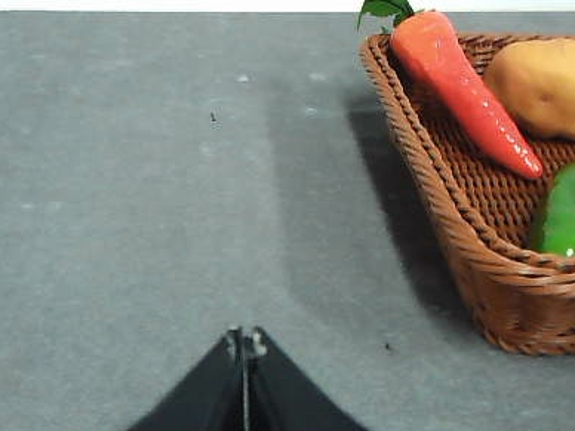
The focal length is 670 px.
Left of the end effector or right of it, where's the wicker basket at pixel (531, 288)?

Pretty sure it's right.

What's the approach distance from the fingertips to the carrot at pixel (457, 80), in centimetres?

30.9 cm from the fingertips.

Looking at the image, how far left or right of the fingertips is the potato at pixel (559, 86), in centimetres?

Just about 19.6 cm to the right.

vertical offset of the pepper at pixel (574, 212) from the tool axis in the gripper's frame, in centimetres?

For the arm to point straight at the pepper at pixel (574, 212), its up/down shift in the gripper frame is 3.9 cm down.

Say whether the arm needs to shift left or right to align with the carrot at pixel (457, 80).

My answer: right.

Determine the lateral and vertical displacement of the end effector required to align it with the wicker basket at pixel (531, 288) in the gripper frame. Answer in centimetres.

Go 10.4 cm to the right and 4.0 cm down.

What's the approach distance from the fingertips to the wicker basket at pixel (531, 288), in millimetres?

106 mm from the fingertips.

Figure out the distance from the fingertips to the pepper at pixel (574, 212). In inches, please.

I'd put it at 9.5 in.

